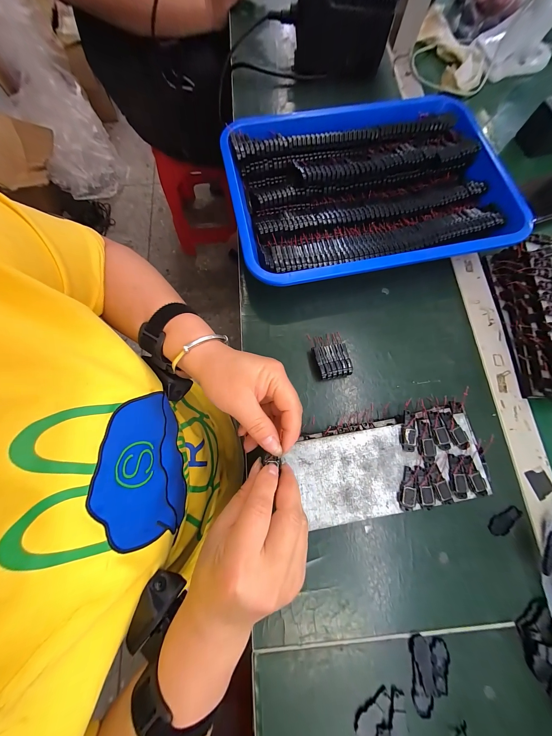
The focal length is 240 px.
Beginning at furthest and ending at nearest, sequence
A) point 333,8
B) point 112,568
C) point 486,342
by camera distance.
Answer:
point 333,8 → point 486,342 → point 112,568

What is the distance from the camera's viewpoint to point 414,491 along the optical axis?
22.4 centimetres

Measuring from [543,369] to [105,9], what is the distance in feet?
3.316

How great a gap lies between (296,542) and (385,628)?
0.521 ft

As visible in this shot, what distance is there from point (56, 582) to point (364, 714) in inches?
10.93

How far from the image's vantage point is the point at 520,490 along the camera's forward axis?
25.5cm

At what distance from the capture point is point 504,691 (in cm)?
21.2

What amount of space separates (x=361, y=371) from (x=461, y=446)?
4.75 inches

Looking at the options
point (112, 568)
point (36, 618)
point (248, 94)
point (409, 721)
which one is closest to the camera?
point (36, 618)

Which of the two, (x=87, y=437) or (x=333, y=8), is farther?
(x=333, y=8)

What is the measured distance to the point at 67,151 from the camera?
1195 millimetres

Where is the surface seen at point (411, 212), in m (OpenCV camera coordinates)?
(0.178, -0.206, 0.310)

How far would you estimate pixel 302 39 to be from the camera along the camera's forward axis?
401 mm

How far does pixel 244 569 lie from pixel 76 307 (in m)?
0.220

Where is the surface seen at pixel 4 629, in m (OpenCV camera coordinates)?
(-0.148, 0.143, 0.128)

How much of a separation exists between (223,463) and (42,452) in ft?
0.755

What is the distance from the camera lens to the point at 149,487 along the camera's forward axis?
0.209 meters

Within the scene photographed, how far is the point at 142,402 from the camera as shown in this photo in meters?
0.210

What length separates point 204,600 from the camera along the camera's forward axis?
160 millimetres

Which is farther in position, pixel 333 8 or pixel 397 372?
pixel 333 8

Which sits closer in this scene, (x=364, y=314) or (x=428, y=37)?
(x=364, y=314)

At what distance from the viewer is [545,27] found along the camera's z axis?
15.68 inches

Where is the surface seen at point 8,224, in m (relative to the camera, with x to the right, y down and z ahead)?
(-0.212, -0.114, 0.187)
